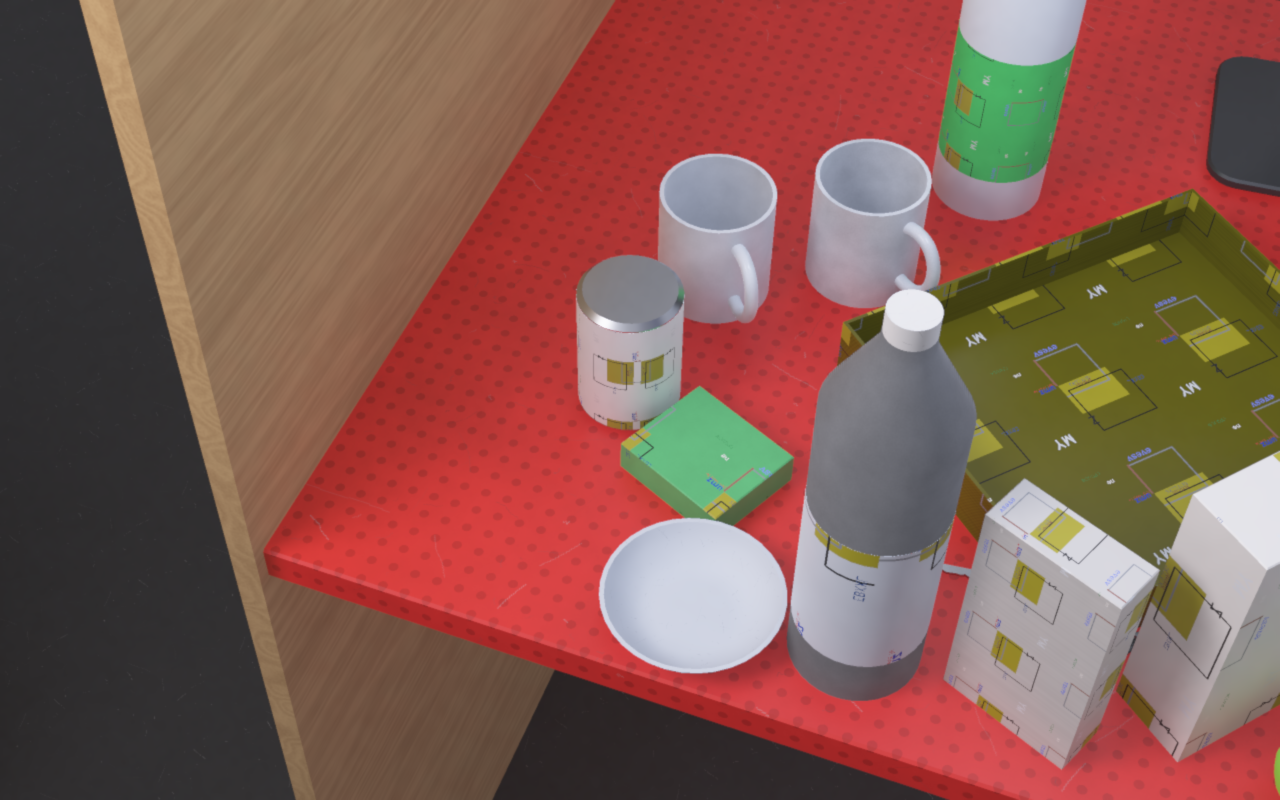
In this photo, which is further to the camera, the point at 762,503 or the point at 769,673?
the point at 762,503

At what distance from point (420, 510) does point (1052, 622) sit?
0.442 metres

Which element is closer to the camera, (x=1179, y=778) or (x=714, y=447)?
(x=1179, y=778)

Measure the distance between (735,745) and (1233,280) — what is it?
898mm

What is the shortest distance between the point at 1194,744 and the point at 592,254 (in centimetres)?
58.2

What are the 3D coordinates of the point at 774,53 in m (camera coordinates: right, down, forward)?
(0.118, -0.304, 1.571)

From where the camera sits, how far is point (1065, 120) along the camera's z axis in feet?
4.973

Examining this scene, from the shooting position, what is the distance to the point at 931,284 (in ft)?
4.317

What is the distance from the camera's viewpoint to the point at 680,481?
48.03 inches

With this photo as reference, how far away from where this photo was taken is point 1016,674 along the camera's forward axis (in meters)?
1.084

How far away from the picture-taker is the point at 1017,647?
1.068 metres

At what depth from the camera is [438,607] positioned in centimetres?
118.2

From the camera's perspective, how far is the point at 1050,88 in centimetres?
134.1

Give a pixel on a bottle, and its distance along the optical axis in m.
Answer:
(879, 506), 0.988 m

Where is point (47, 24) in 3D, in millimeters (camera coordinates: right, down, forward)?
(-964, -611, 2917)

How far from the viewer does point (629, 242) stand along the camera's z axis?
4.631ft

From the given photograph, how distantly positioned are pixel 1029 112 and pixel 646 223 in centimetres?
30.8

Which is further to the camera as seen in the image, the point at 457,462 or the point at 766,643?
the point at 457,462
